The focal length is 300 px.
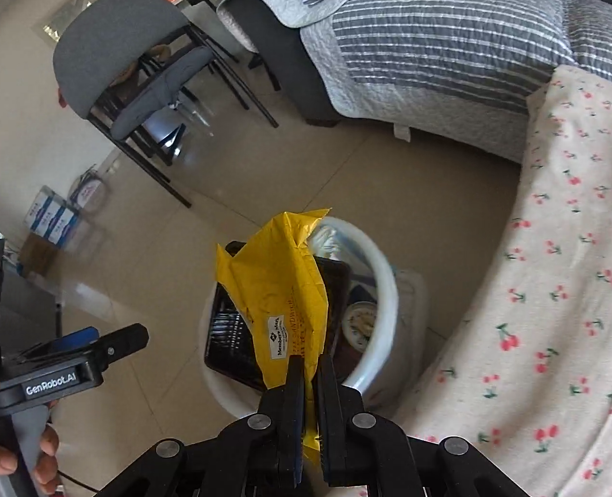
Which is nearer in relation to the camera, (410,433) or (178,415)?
(410,433)

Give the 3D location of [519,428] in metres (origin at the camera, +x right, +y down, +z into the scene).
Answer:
(0.117, 0.092, 0.107)

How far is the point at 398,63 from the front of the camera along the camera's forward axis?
0.461 meters

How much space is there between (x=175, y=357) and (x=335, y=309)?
65.1cm

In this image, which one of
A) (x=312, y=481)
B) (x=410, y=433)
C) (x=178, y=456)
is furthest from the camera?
(x=312, y=481)

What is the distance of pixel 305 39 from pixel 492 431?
0.728 meters

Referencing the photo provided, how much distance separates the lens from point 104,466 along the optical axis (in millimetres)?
610

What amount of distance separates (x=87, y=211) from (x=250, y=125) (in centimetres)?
195.2

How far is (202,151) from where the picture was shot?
128.0cm

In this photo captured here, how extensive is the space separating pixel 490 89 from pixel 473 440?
48.8 centimetres

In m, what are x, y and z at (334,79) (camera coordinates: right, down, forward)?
(0.064, -0.402, 0.618)

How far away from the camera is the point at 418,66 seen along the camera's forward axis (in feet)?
1.431

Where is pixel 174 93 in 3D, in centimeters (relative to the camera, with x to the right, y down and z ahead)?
(-40.6, -49.8, 77.2)

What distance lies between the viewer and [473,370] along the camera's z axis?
14.0 cm

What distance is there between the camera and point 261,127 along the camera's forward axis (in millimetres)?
1120

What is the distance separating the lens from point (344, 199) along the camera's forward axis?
2.291 feet

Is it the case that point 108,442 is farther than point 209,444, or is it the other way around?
point 108,442

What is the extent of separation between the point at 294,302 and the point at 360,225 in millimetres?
521

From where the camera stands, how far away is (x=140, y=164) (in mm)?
920

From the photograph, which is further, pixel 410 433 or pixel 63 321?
pixel 63 321

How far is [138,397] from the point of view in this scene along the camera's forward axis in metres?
0.681

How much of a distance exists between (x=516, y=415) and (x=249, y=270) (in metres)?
0.170

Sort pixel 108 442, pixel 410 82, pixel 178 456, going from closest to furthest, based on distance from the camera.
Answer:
pixel 178 456 < pixel 410 82 < pixel 108 442
